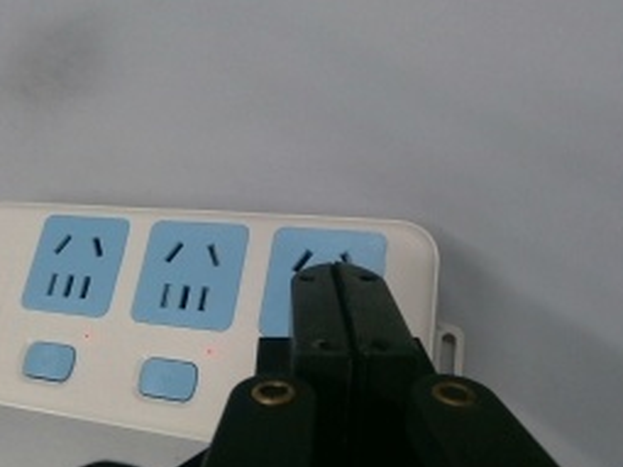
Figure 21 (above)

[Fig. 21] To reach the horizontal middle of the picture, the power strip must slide right.
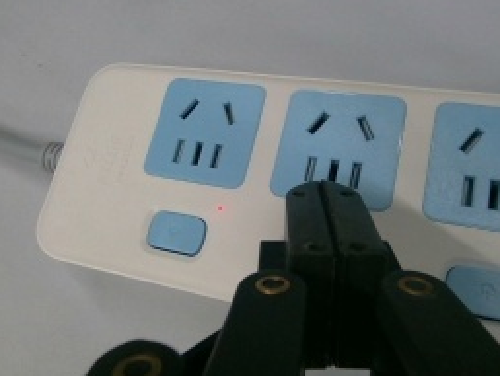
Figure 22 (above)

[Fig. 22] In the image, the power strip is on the right.
